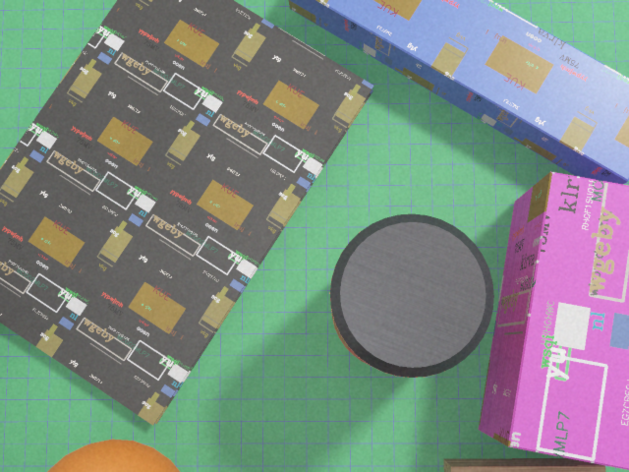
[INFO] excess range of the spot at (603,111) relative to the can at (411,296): 96mm
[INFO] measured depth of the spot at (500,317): 437mm
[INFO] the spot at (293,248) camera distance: 460mm
